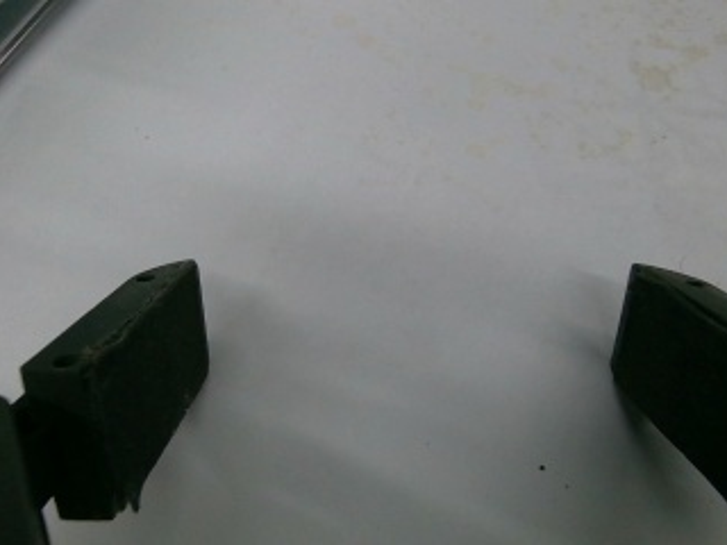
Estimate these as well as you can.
- Find the real distance, not the image one, between point x=228, y=387 and point x=330, y=271. Measure in inches.
- 1.3 inches
- Estimate the distance that separates point x=201, y=441 and point x=562, y=346. Measure in inches.
- 3.0 inches
- How far into the scene is point x=562, y=346, counting from the camera, in inches?
- 4.1 inches
- How far off is point x=460, y=273 from point x=621, y=459, in inches?
- 1.9 inches
